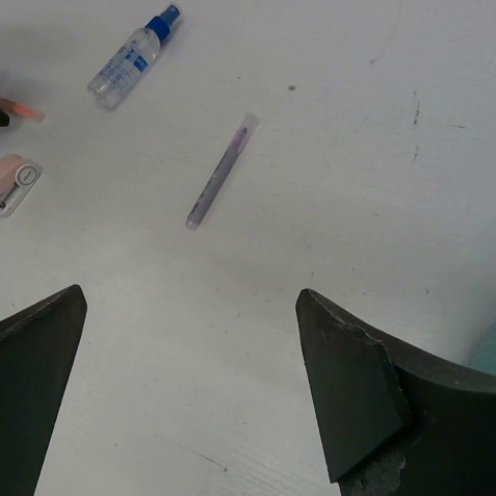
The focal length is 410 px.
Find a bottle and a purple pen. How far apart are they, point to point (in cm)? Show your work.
Bottle: at (132, 59), depth ≈ 42.5 cm
Purple pen: at (219, 172), depth ≈ 36.5 cm
Offset across the image ≈ 15.8 cm
Depth offset = 42.5 − 36.5 = 6.0 cm
Distance = √(offset across the image² + depth offset²) = √(15.8² + 6.0²) = 16.9 cm
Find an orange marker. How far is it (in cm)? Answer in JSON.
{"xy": [15, 104], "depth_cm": 47.6}
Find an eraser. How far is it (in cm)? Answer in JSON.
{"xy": [5, 184], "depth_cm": 41.0}
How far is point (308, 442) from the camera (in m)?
0.283
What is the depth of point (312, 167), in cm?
34.8
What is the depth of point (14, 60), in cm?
51.1
